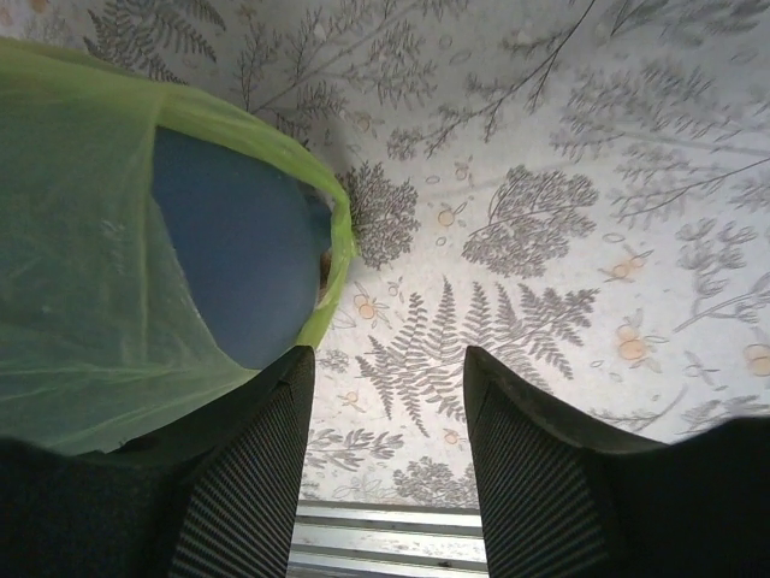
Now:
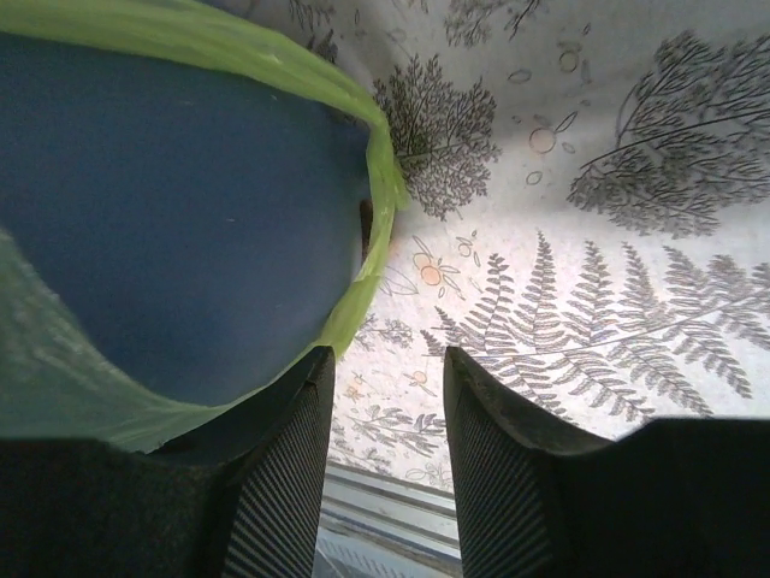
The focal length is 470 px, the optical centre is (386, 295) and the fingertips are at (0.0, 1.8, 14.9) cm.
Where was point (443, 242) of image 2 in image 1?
[377, 286]
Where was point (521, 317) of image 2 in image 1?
[432, 338]
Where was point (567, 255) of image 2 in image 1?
[462, 292]
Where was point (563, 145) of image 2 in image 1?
[458, 221]
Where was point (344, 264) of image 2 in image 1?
[310, 296]
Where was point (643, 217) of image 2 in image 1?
[505, 266]
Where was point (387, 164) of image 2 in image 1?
[346, 227]
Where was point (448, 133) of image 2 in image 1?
[385, 211]
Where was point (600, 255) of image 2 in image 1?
[482, 291]
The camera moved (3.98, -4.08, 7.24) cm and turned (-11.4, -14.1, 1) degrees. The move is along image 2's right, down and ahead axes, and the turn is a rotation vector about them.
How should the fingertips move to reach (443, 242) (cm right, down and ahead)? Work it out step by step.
In image 1: (377, 286)
Lens distortion: small
With the camera's turn undone = (377, 286) rotated by (11.4, 14.1, -1) degrees = (495, 188)
Shift in y = 188 - 242 = -54 px
Pixels from centre = 188 - 295 = -107 px
Depth = (focal length * move down - pixels from centre * move ahead) / shift = (470 * (-4.08) - (-107) * 7.24) / (-54) = (-1917.6 - (-774.68)) / (-54) = -1142.92 / (-54) = 21.2 cm
Right of the camera = (x - centre x) * depth / focal length = (443 - 386) * 21.2 / 470 = 2.6 cm
Down from the camera = (y - centre y) * depth / focal length = (242 - 295) * 21.2 / 470 = -2.4 cm
Offset = (right, down, depth) - fingertips = (2.6, -2.4, 21.2) - (0.0, 1.8, 14.9) = (2.6, -4.2, 6.3) cm
If I closed now, would that point be between the fingertips? no
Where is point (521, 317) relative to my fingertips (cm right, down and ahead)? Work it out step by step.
In image 1: (432, 338)
Lens distortion: small
With the camera's turn undone = (432, 338) rotated by (11.4, 14.1, -1) degrees = (555, 242)
Shift in y = 242 - 317 = -75 px
Pixels from centre = 242 - 295 = -53 px
Depth = (focal length * move down - pixels from centre * move ahead) / shift = (470 * (-4.08) - (-53) * 7.24) / (-75) = (-1917.6 - (-383.72)) / (-75) = -1533.88 / (-75) = 20.5 cm
Right of the camera = (x - centre x) * depth / focal length = (521 - 386) * 20.5 / 470 = 5.9 cm
Down from the camera = (y - centre y) * depth / focal length = (317 - 295) * 20.5 / 470 = 1.0 cm
Offset = (right, down, depth) - fingertips = (5.9, 1.0, 20.5) - (0.0, 1.8, 14.9) = (5.9, -0.8, 5.6) cm
If I closed now, would that point be between the fingertips? no
